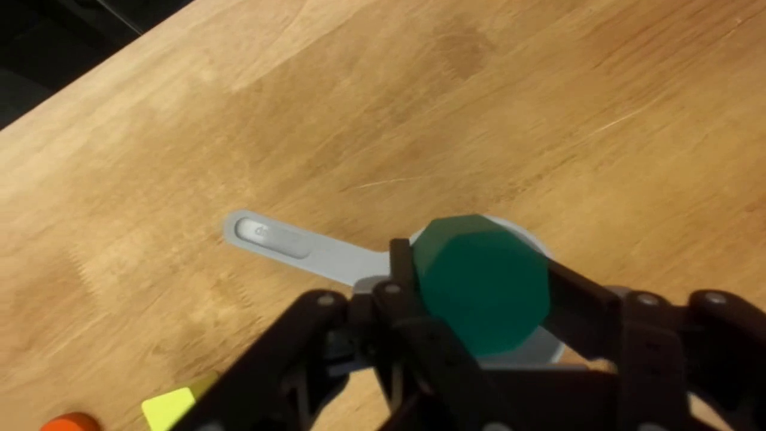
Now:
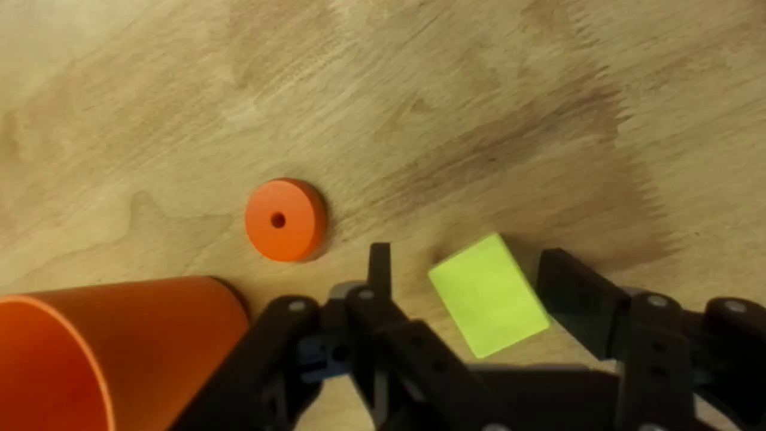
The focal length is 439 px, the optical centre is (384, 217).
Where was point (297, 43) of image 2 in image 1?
[68, 316]
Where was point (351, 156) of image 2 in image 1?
[114, 389]
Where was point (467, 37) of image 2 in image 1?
[181, 305]
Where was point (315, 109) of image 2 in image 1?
[85, 360]
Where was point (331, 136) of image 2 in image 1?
[98, 378]
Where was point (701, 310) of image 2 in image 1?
on the gripper
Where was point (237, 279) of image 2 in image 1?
out of view
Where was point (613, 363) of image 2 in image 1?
on the gripper
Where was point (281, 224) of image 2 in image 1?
out of view
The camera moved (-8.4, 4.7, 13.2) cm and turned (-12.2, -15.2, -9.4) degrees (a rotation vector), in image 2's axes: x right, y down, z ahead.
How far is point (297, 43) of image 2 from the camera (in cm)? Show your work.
Match in image 1: (68, 316)
Lens distortion: small
With the camera's turn undone = (68, 316) rotated by (12.2, 15.2, 9.4) degrees = (219, 178)
Disparity in y = 178 - 43 = 135 px
Pixels from centre = 178 - 217 = -39 px
Depth = (focal length × move down - pixels from centre × move ahead) / disparity = (439 × 4.7 - (-39) × 13.2) / 135 = (2063.3 - (-514.8)) / 135 = 2578.1 / 135 = 19.1 cm
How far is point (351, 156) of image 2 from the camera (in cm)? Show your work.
Match in image 1: (114, 389)
Lens distortion: small
With the camera's turn undone = (114, 389) rotated by (12.2, 15.2, 9.4) degrees = (250, 245)
Disparity in x = 250 - 351 = -101 px
Pixels from centre = 250 - 384 = -134 px
Depth = (focal length × move right - pixels from centre × move ahead) / disparity = (439 × (-8.4) - (-134) × 13.2) / (-101) = (-3687.6 - (-1768.8)) / (-101) = -1918.8 / (-101) = 19.0 cm
